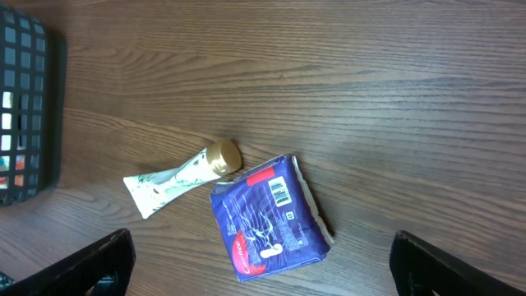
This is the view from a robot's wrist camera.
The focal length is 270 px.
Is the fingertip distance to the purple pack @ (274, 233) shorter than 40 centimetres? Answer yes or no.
Yes.
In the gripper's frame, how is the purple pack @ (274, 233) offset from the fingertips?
Right: 1.6 centimetres, down: 15.4 centimetres and forward: 17.3 centimetres.
